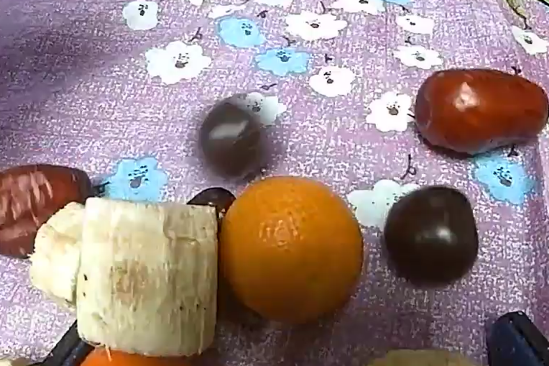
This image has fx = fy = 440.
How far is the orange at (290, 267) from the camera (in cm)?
10.2
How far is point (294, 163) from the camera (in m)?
0.15
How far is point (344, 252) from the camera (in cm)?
10.0
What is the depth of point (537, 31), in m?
0.20
